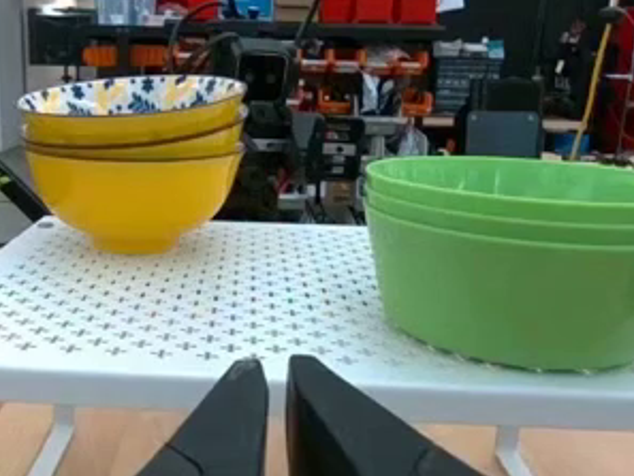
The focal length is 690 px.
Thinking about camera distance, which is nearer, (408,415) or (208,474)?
(208,474)

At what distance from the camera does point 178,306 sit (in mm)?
288

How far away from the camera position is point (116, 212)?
1.150 ft

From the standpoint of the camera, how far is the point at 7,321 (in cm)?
25.5

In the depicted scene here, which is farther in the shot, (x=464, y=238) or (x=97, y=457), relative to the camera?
(x=97, y=457)

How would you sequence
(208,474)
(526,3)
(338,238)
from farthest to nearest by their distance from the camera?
(526,3) > (338,238) > (208,474)

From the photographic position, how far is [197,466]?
0.067 metres

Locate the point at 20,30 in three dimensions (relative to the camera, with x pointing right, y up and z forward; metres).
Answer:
(-2.001, 1.401, 4.436)

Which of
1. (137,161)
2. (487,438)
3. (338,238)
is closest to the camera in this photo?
(137,161)

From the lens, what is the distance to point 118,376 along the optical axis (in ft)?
0.732

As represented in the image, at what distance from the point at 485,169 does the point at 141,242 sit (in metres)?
0.177

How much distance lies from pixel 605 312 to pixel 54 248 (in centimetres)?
26.4

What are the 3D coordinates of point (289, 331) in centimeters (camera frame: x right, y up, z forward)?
(-1.2, -3.6, 26.7)

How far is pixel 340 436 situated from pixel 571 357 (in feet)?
0.634

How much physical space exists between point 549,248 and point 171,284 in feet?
0.533

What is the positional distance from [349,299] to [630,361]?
109 mm

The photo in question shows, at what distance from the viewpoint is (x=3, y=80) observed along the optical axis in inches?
175.31

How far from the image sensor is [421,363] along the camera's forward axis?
249 mm

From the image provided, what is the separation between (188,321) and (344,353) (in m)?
0.065

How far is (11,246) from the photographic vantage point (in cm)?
36.6

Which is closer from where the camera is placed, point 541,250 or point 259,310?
point 541,250

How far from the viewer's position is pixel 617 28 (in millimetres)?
4666

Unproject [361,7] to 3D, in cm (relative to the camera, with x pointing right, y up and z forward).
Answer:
(14.3, 80.6, 250.4)
